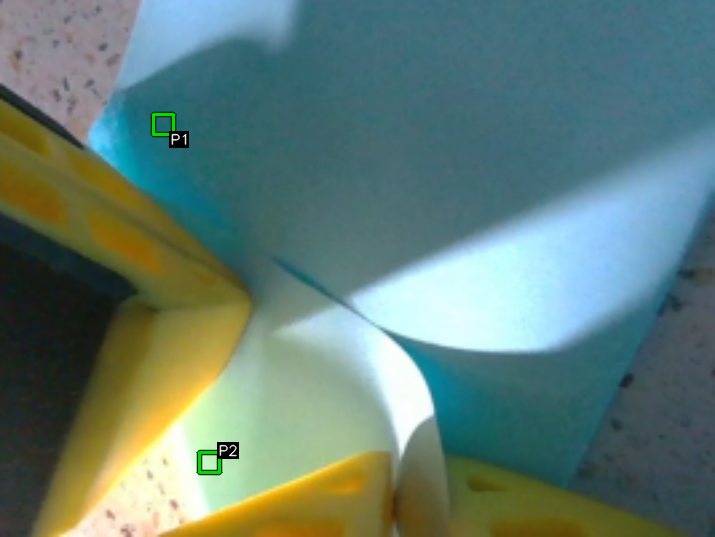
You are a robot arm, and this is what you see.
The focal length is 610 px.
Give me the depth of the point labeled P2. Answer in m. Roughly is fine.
about 0.11 meters
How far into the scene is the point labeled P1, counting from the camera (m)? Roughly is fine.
about 0.11 meters
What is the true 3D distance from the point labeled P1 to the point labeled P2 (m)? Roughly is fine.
about 0.06 meters
